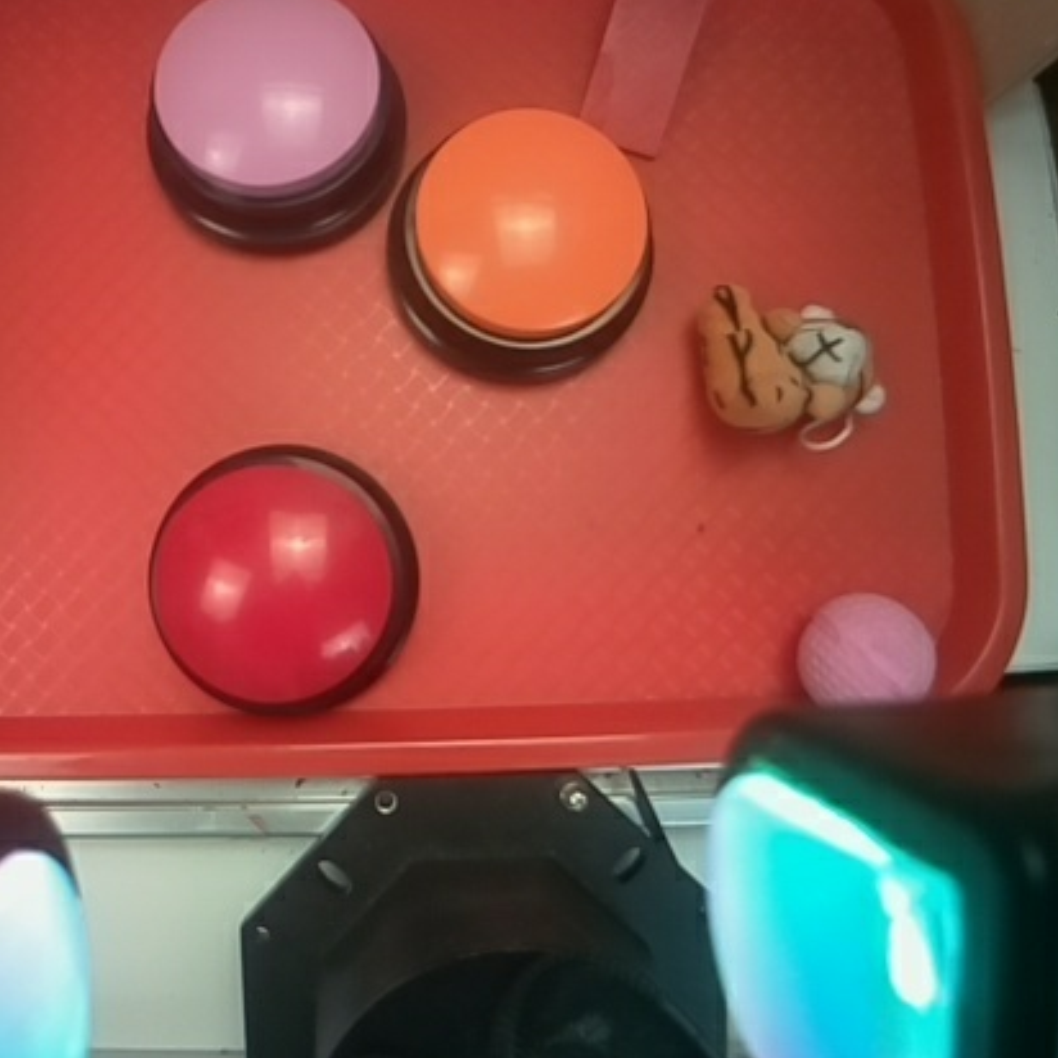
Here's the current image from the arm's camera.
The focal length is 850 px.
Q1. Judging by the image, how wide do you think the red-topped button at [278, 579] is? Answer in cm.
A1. Approximately 8.2 centimeters.

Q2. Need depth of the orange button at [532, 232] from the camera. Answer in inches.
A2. Roughly 10.1 inches from the viewpoint.

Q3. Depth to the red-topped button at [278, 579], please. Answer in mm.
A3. It's about 249 millimeters away.

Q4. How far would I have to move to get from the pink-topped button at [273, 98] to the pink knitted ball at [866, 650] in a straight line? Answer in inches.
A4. Approximately 9.8 inches.

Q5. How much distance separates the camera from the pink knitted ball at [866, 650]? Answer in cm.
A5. Roughly 25.2 centimeters from the viewpoint.

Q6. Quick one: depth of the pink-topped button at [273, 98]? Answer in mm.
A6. Somewhere near 256 millimeters.

